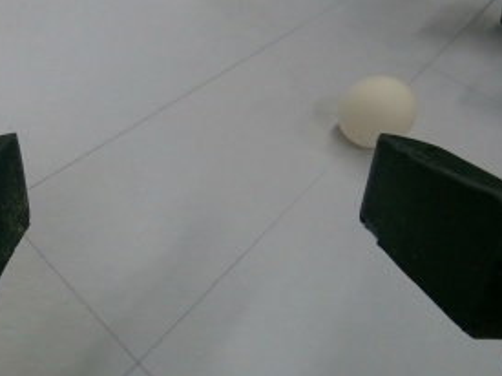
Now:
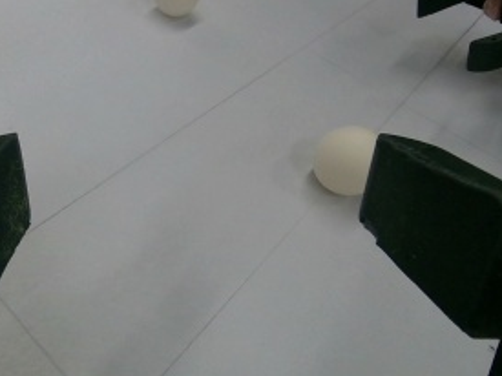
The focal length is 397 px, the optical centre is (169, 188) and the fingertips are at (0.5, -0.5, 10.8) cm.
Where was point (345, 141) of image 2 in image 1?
[375, 91]
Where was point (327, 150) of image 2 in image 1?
[355, 100]
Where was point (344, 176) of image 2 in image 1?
[372, 126]
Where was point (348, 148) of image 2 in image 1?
[378, 97]
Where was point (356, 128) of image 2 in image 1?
[386, 78]
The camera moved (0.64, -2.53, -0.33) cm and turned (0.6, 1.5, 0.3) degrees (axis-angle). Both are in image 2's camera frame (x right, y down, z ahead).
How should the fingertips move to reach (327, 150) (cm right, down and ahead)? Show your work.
In image 1: (355, 100)
Lens distortion: small
Without the rotation = (355, 100) rotated by (-0.6, -1.5, -0.3) degrees = (342, 104)
Parallax in y = 104 - 150 = -46 px
Pixels from centre = 104 - 188 = -84 px
Depth = (focal length * move down - pixels from centre * move ahead) / parallax = (397 * (-2.53) - (-84) * (-0.33)) / (-46) = (-1004.41 - 27.72) / (-46) = -1032.13 / (-46) = 22.4 cm
Right of the camera = (x - centre x) * depth / focal length = (327 - 169) * 22.4 / 397 = 8.9 cm
Down from the camera = (y - centre y) * depth / focal length = (150 - 188) * 22.4 / 397 = -2.1 cm
From the fingertips = (right, down, depth) - fingertips = (8.9, -2.1, 22.4) - (0.5, -0.5, 10.8) = (8.4, -1.6, 11.6) cm
Between the fingers? no
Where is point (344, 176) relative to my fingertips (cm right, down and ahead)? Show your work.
In image 1: (372, 126)
Lens distortion: small
Without the rotation = (372, 126) rotated by (-0.6, -1.5, -0.3) degrees = (358, 130)
Parallax in y = 130 - 176 = -46 px
Pixels from centre = 130 - 188 = -58 px
Depth = (focal length * move down - pixels from centre * move ahead) / parallax = (397 * (-2.53) - (-58) * (-0.33)) / (-46) = (-1004.41 - 19.14) / (-46) = -1023.55 / (-46) = 22.3 cm
Right of the camera = (x - centre x) * depth / focal length = (344 - 169) * 22.3 / 397 = 9.8 cm
Down from the camera = (y - centre y) * depth / focal length = (176 - 188) * 22.3 / 397 = -0.7 cm
From the fingertips = (right, down, depth) - fingertips = (9.8, -0.7, 22.3) - (0.5, -0.5, 10.8) = (9.3, -0.2, 11.5) cm
Between the fingers? no
